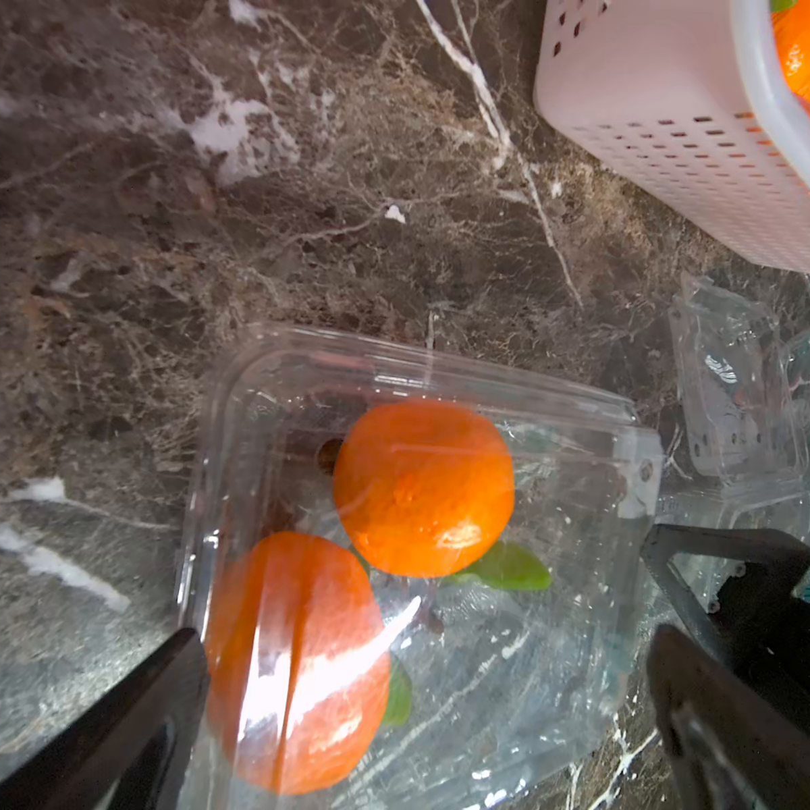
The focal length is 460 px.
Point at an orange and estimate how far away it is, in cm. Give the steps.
Pixel: (422, 468)
Endpoints: (333, 489), (514, 489)
Apparent size = 514 - 333 = 181 px
Actual size ≈ 6.1 cm
Distance from the camera = focal length · actual size / apparent size = 460 · 6.1 / 181 = 15.5 cm
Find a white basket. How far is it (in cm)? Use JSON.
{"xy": [660, 79], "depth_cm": 15.5}
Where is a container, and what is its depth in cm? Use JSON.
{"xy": [511, 656], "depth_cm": 25.4}
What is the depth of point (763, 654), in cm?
20.6
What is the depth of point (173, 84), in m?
0.134
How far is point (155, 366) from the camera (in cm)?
13.9
